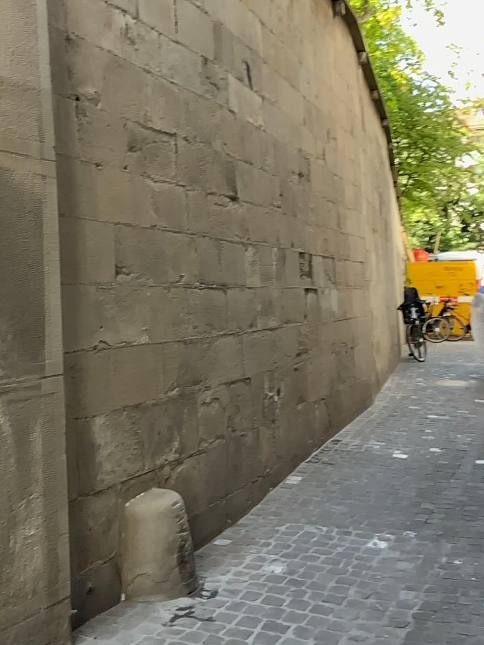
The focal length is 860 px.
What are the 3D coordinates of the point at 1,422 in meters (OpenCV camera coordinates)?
(-0.90, 0.37, 3.27)

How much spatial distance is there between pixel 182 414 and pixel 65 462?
1.13 meters

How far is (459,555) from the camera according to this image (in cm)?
453

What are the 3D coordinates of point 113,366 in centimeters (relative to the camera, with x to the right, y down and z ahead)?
(-61, 21, 415)

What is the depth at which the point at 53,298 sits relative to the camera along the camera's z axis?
3520 mm

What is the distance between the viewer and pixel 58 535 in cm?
363

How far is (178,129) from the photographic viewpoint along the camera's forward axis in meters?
4.84

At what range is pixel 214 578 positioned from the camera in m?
4.37

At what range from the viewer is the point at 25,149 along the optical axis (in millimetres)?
3396

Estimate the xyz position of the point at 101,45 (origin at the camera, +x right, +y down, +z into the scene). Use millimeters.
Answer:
(-684, -1350, 4100)

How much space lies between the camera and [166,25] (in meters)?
4.77

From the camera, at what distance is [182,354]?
4.80m

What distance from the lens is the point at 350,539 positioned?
4.88m
